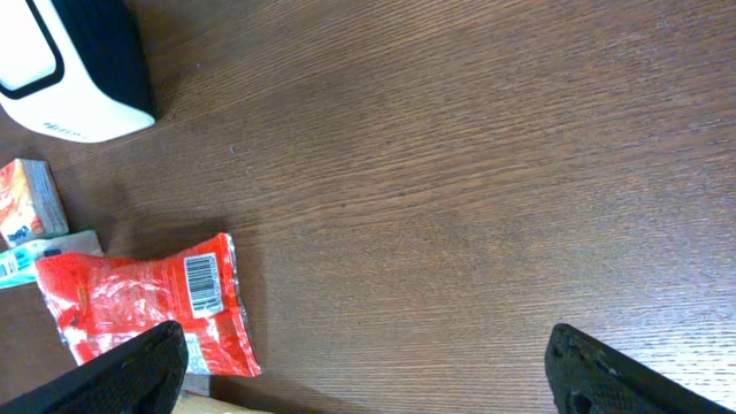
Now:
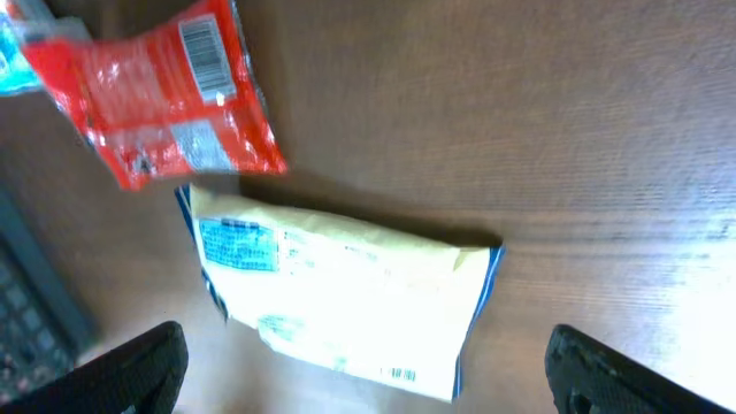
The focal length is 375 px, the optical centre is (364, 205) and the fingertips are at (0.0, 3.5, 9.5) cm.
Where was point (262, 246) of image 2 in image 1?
out of view
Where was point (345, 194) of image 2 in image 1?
[308, 398]
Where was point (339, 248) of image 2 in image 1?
out of view
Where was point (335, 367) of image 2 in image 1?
out of view
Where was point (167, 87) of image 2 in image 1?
[163, 305]
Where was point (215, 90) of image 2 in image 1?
[206, 309]
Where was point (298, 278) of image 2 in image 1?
out of view
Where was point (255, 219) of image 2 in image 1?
out of view
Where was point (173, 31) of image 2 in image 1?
[178, 263]
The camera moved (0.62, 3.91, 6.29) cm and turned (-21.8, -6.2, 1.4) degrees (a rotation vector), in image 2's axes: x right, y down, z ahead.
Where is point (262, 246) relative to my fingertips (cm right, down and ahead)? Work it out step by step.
In image 1: out of view, so can't triangulate
Estimated depth ≈ 25.1 cm
Right of the camera = (x − centre x) × depth ÷ focal length = (262 − 364) × 25.1 ÷ 375 = -6.8 cm
Down from the camera = (y − centre y) × depth ÷ focal length = (246 − 205) × 25.1 ÷ 375 = 2.7 cm
From the fingertips = (right, down, depth) − fingertips = (-6.8, 2.7, 25.1) − (0.0, 3.5, 9.5) = (-6.8, -0.8, 15.6) cm
Between the fingers? no
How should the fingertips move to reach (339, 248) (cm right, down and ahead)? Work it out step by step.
In image 1: out of view, so can't triangulate
Estimated depth ≈ 22.6 cm
Right of the camera = (x − centre x) × depth ÷ focal length = (339 − 364) × 22.6 ÷ 375 = -1.5 cm
Down from the camera = (y − centre y) × depth ÷ focal length = (248 − 205) × 22.6 ÷ 375 = 2.6 cm
From the fingertips = (right, down, depth) − fingertips = (-1.5, 2.6, 22.6) − (0.0, 3.5, 9.5) = (-1.5, -0.9, 13.1) cm
Between the fingers? no
